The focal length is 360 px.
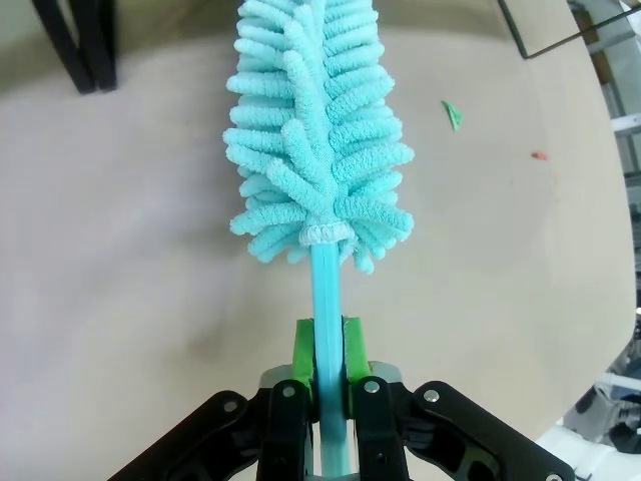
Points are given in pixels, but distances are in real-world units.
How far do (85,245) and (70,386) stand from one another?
0.296 feet

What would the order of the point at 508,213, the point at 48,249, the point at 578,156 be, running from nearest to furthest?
the point at 48,249 < the point at 508,213 < the point at 578,156

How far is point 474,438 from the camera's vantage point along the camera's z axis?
0.080 m

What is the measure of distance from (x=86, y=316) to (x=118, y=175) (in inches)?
3.39

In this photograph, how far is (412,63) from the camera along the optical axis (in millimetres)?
263

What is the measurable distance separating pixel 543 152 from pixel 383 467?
0.362m

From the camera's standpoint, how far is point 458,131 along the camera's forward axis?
0.277 m

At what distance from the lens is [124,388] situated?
190 mm

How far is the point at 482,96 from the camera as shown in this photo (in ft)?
0.949

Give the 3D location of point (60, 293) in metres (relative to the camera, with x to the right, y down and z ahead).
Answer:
(-0.156, 0.028, 0.177)

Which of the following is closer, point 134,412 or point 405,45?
point 134,412

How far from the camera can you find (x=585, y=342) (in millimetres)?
357

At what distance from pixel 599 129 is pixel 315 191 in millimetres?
486

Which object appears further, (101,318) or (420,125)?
(420,125)

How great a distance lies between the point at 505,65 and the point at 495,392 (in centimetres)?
32.2

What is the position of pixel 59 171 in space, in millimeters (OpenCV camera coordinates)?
(-158, -45, 177)

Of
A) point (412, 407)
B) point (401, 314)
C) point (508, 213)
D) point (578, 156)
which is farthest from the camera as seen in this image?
point (578, 156)

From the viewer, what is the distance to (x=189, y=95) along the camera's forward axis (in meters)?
0.205

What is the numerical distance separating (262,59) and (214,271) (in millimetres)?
130

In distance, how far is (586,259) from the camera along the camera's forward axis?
0.351 meters

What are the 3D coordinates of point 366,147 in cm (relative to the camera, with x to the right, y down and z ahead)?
(1.6, -3.4, 12.2)

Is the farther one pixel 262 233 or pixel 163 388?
pixel 163 388

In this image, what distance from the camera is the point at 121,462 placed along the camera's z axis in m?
0.186
